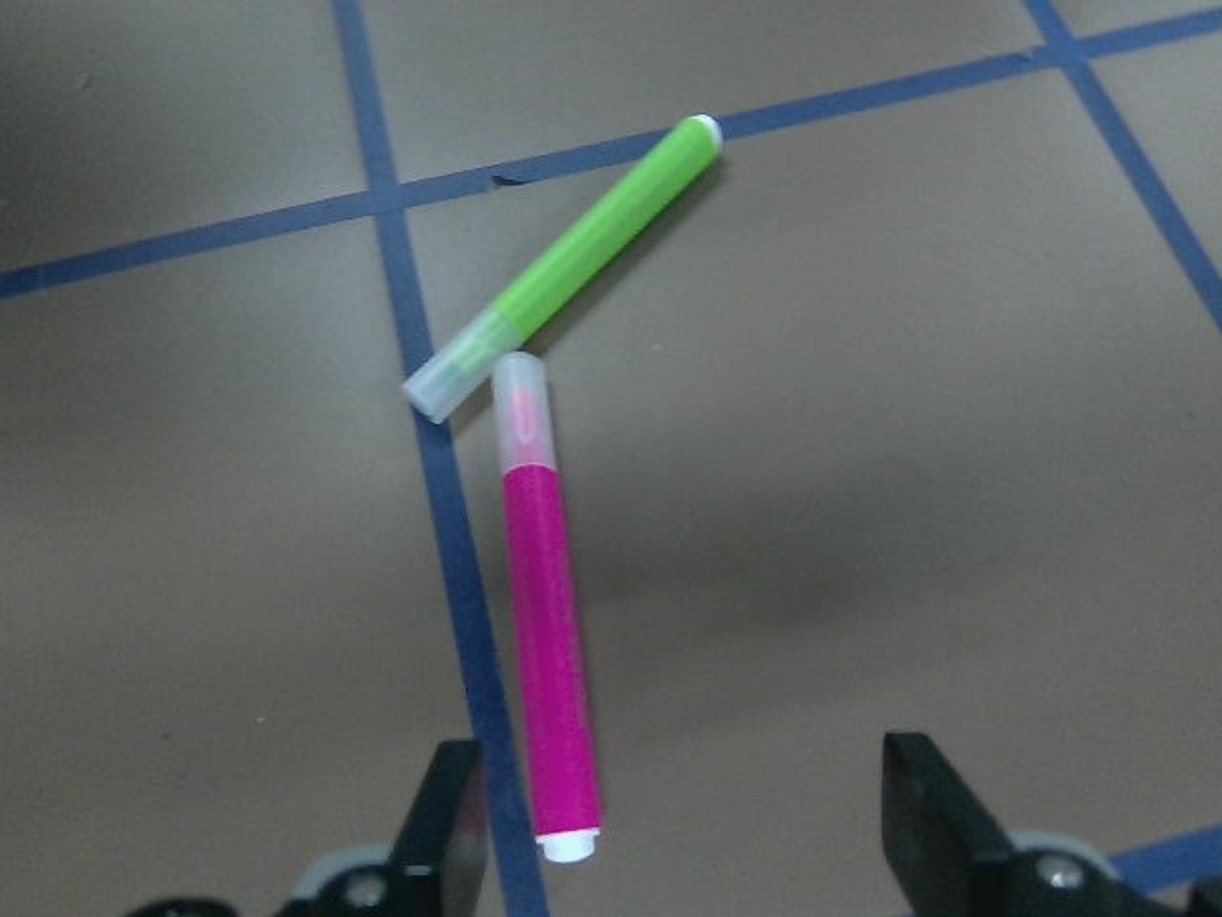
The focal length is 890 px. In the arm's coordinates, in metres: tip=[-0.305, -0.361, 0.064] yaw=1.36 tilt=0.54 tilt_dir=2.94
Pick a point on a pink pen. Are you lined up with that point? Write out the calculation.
Pink pen: at (566, 812)
Going straight down, the gripper lands at: (667, 803)
Offset right in the picture: about -0.025 m
Offset up in the picture: about -0.002 m
Picture right, in the arm's axes = (cos(yaw), sin(yaw)) = (cos(1.36), sin(1.36)) = (0.209, 0.978)
Picture up, in the arm's axes = (-sin(yaw), cos(yaw)) = (-0.978, 0.209)
Move = offset right * picture right + offset up * picture up = -0.025 * (0.209, 0.978) + (-0.002) * (-0.978, 0.209) = (-0.003, -0.025) m
Target = tip + move = (-0.305, -0.361) + (-0.003, -0.025) = (-0.308, -0.386) m
Distance to move = sqrt((-0.003)^2 + (-0.025)^2) = 0.025 m
Lined up (within 0.02 m)? 0.025 >= 0.02, so no
